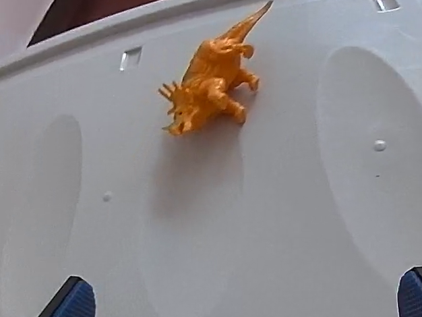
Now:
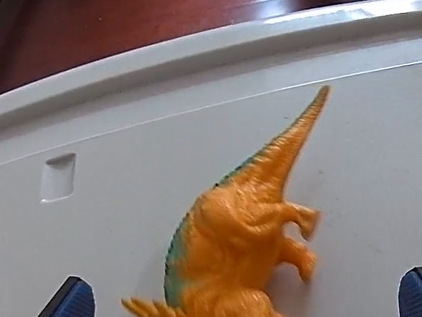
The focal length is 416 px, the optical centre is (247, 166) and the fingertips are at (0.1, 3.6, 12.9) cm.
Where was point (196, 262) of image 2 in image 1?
[195, 70]
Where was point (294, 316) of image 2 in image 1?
[243, 104]
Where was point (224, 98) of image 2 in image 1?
[230, 16]
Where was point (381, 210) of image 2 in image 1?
[301, 63]
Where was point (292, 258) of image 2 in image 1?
[246, 79]
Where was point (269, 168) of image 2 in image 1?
[236, 32]
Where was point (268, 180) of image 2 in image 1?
[234, 37]
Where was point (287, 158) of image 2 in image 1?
[245, 28]
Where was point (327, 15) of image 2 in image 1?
out of view
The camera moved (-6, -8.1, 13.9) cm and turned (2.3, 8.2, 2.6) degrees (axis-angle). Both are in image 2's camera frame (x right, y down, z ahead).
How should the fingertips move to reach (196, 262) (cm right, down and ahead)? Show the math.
In image 1: (195, 70)
Lens distortion: small
Without the rotation = (195, 70) rotated by (-2.3, -8.2, -2.6) degrees = (130, 89)
Parallax in y = 89 - 262 = -173 px
Pixels from centre = 89 - 166 = -77 px
Depth = (focal length * move down - pixels from centre * move ahead) / parallax = (416 * (-8.1) - (-77) * 13.9) / (-173) = (-3369.6 - (-1070.3)) / (-173) = -2299.3 / (-173) = 13.3 cm
Right of the camera = (x - centre x) * depth / focal length = (196 - 247) * 13.3 / 416 = -1.6 cm
Down from the camera = (y - centre y) * depth / focal length = (262 - 166) * 13.3 / 416 = 3.1 cm
Offset = (right, down, depth) - fingertips = (-1.6, 3.1, 13.3) - (0.1, 3.6, 12.9) = (-1.7, -0.5, 0.4) cm
Between the fingers? maybe
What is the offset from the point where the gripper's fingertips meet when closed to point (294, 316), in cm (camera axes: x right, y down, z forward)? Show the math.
In image 1: (243, 104)
Lens distortion: small
Without the rotation = (243, 104) rotated by (-2.3, -8.2, -2.6) degrees = (181, 122)
Parallax in y = 122 - 316 = -194 px
Pixels from centre = 122 - 166 = -44 px
Depth = (focal length * move down - pixels from centre * move ahead) / parallax = (416 * (-8.1) - (-44) * 13.9) / (-194) = (-3369.6 - (-611.6)) / (-194) = -2758 / (-194) = 14.2 cm
Right of the camera ≈ 1.7 cm
Down from the camera ≈ 5.4 cm
Offset = (right, down, depth) - fingertips = (1.7, 5.4, 14.2) - (0.1, 3.6, 12.9) = (1.6, 1.8, 1.3) cm
Between the fingers? no
